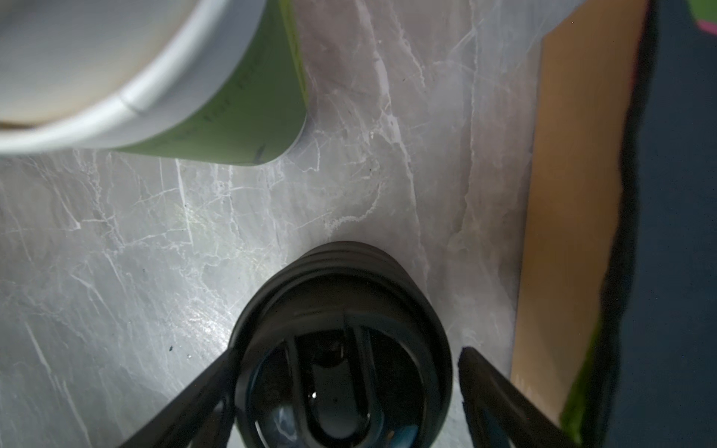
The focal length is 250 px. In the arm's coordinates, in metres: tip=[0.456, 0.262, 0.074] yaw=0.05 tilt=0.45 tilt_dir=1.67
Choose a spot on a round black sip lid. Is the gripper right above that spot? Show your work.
Round black sip lid: at (340, 342)
Where the gripper would land: (347, 360)
Offset right in the image ~ -0.001 m
Offset up in the image ~ 0.012 m
Image right, in the arm's axes = (cos(yaw), sin(yaw)) = (cos(0.05), sin(0.05)) = (0.999, 0.050)
Image up, in the arm's axes = (-sin(yaw), cos(yaw)) = (-0.050, 0.999)
Move = offset right * image right + offset up * image up = -0.001 * (0.999, 0.050) + 0.012 * (-0.050, 0.999) = (-0.002, 0.012) m
Target = tip + move = (0.456, 0.262) + (-0.002, 0.012) = (0.454, 0.274) m
Distance to move = sqrt((-0.002)**2 + 0.012**2) = 0.012 m
Lined up (within 0.02 m)? 0.012 < 0.02, so yes
